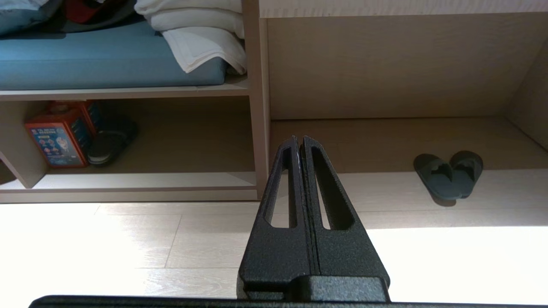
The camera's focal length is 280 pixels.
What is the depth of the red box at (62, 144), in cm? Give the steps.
Real size ≈ 20.1 cm
Edge pixels: (51, 114), (71, 167)
Apparent size = √((71 − 51)² + (167 − 114)²) = 57 px
Depth = focal length × real size ÷ apparent size = 280 × 20.1 ÷ 57 = 98.7 cm
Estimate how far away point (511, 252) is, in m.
0.807
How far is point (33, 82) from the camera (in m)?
0.731
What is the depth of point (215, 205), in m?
0.976
